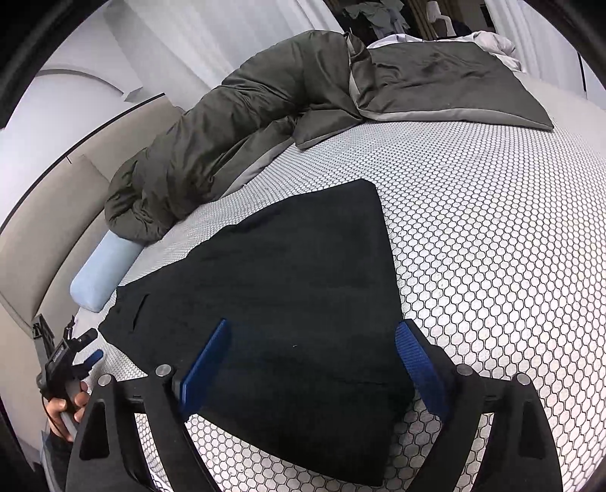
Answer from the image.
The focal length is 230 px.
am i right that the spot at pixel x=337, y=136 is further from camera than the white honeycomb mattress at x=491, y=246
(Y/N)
Y
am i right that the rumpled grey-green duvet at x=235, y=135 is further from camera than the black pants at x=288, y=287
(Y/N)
Y
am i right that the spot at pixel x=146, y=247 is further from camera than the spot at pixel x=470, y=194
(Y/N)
Y
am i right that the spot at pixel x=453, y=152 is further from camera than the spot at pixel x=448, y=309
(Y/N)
Y
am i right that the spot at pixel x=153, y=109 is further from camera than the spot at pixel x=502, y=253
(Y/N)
Y
